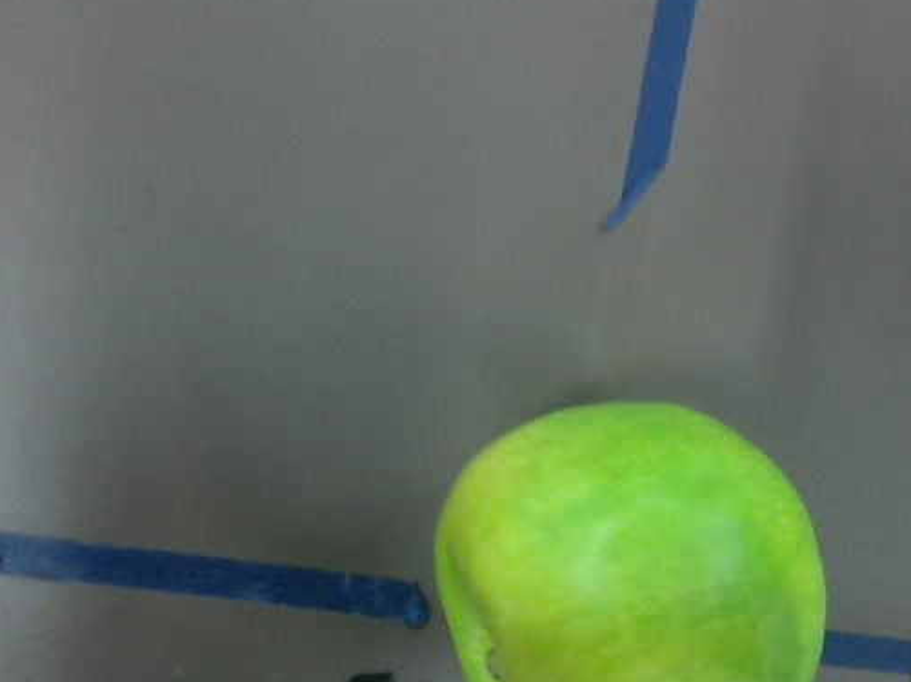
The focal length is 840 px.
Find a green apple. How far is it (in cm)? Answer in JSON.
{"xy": [633, 581], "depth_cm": 15.1}
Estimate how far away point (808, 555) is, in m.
0.170
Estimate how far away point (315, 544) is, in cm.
20.8
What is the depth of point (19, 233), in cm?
19.2
